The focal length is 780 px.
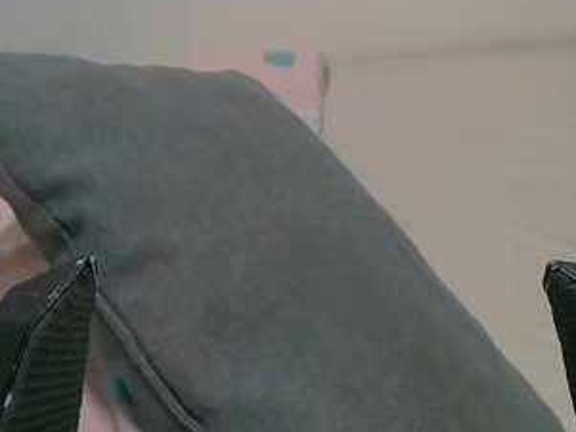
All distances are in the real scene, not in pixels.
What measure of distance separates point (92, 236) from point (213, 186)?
66mm

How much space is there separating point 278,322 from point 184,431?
2.47 inches

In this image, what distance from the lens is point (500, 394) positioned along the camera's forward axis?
403mm

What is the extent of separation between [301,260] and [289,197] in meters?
0.043

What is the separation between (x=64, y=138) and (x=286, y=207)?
0.116 metres

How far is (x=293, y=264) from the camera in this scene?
0.371 metres

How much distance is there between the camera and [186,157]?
38.6 cm

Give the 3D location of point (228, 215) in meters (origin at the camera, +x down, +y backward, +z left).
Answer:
(-0.001, -0.373, 0.030)

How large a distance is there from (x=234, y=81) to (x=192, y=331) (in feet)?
0.676

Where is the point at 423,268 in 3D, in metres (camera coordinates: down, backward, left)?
(0.029, -0.436, -0.075)

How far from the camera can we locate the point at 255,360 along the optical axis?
0.338m

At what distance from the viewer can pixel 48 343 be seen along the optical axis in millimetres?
88

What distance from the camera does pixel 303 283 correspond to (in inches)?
14.43

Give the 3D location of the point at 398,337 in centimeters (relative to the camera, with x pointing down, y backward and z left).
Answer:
(5.8, -37.6, -5.2)

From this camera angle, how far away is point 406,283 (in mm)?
406

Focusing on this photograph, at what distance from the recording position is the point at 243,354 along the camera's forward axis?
0.338 metres

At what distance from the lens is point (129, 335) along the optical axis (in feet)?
1.127

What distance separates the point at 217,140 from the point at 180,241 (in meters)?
0.077
